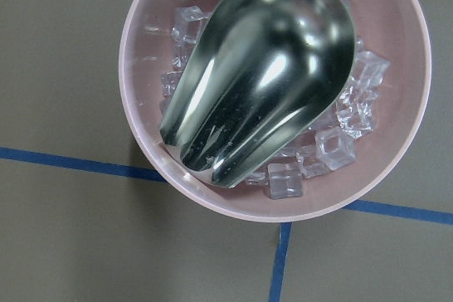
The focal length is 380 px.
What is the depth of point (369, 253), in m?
0.345
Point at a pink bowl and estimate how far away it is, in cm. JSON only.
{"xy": [391, 25], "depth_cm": 27.0}
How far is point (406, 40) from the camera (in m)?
0.263
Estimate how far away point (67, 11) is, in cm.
34.5
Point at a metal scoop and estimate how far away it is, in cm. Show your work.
Location: (271, 61)
Edge pixels: (195, 49), (319, 115)
Span in pixels = sqrt((319 - 195)^2 + (115 - 49)^2) = 140 px
Real span: about 9.6 cm
Distance = focal length * real span / span in pixels = 380 * 9.6 / 140 = 26.1 cm
